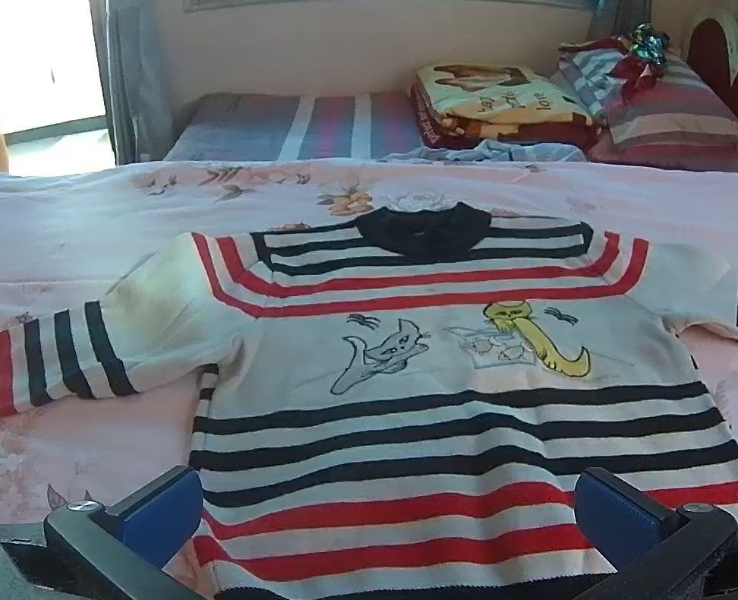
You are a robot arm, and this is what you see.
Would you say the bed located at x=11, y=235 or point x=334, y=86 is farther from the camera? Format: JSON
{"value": "point x=334, y=86"}
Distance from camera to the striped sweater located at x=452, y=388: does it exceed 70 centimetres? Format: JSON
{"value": false}
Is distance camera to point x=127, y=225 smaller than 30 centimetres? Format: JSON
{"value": false}
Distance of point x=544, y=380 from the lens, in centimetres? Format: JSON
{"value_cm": 46.0}
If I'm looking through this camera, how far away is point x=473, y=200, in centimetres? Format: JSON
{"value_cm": 72.9}
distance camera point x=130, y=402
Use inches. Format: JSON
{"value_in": 17.6}
